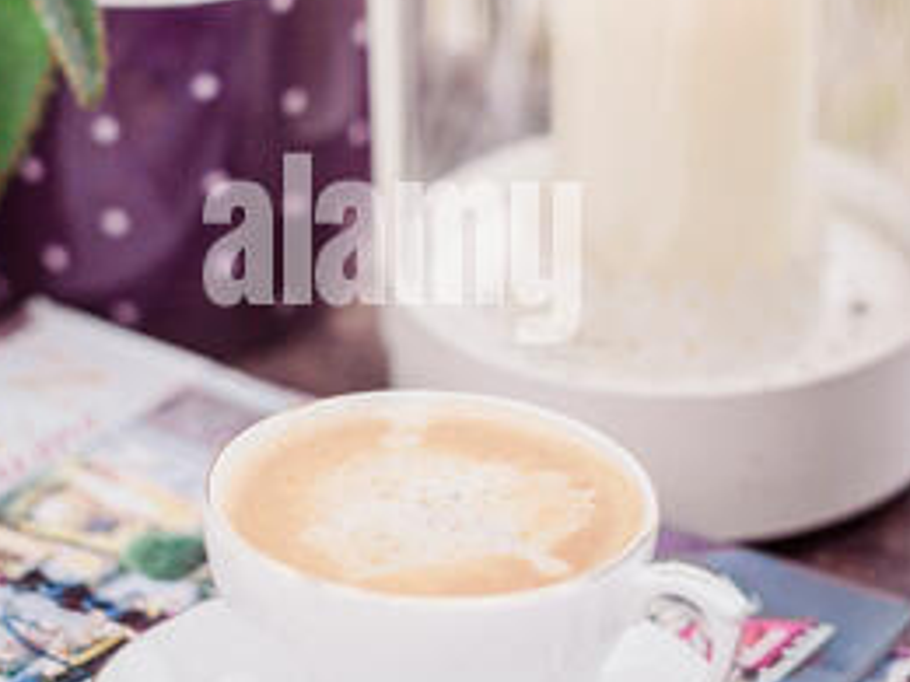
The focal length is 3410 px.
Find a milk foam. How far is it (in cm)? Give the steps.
Pixel: (435, 501)
Opposite edges: (229, 491), (645, 512)
Size in the image = √((645 - 229)² + (512 - 491)²) = 417 px
Real size ≈ 9.4 cm
Depth = focal length × real size / size in the image = 3410 × 9.4 / 417 = 76.9 cm
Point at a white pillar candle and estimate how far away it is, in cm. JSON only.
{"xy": [684, 43], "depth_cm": 88.9}
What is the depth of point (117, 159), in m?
0.994
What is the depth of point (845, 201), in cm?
99.3
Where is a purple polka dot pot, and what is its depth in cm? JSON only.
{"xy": [204, 99], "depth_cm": 98.7}
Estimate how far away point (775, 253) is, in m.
0.918
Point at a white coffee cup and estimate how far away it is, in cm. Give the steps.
Pixel: (446, 666)
Opposite edges: (257, 673), (733, 652)
Size in the image = √((733 - 257)² + (673 - 652)²) = 476 px
Real size ≈ 10.3 cm
Depth = focal length × real size / size in the image = 3410 × 10.3 / 476 = 73.8 cm
